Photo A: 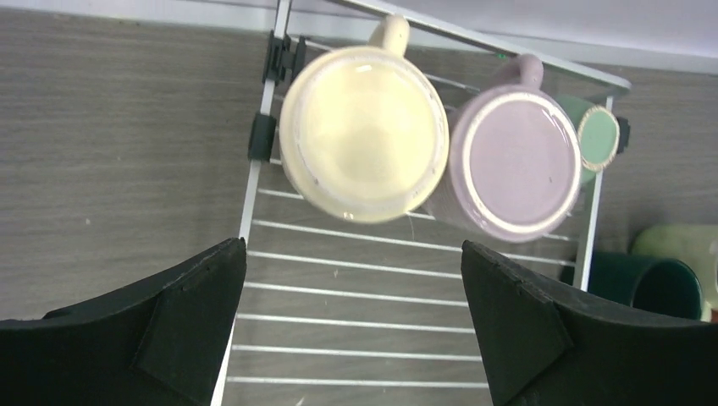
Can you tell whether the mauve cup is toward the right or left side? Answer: Right
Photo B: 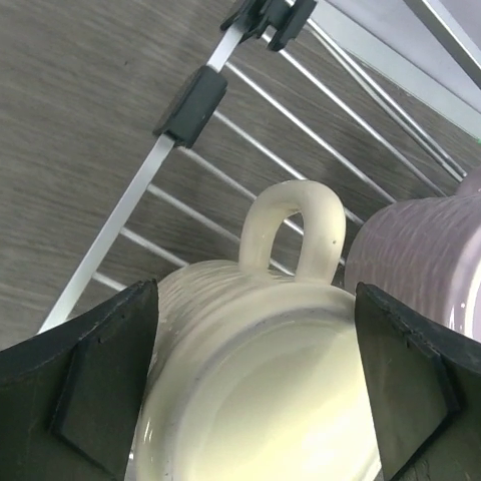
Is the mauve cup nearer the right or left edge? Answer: Right
